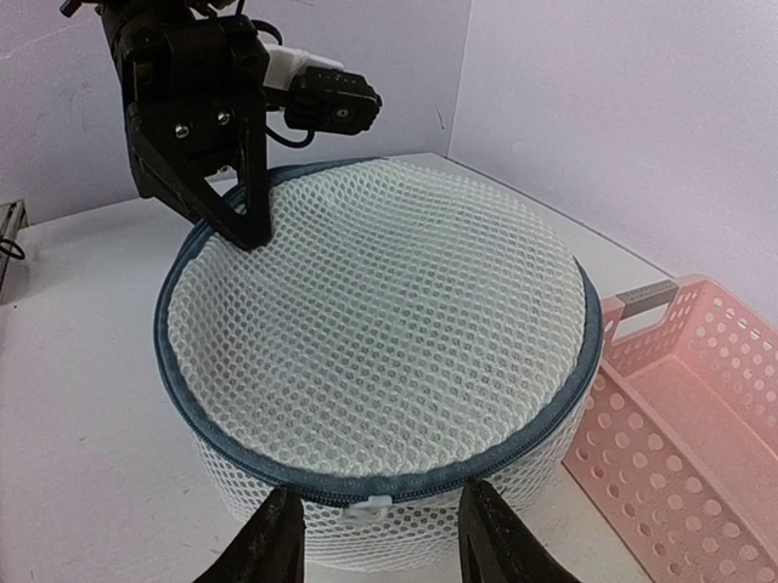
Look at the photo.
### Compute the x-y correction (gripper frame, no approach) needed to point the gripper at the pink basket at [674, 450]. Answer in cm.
right by 13.2 cm, down by 4.2 cm

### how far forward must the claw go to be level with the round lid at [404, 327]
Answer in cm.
~6.6 cm

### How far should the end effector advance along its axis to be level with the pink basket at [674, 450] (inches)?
~1.5 in

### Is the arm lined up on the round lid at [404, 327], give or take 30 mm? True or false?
true

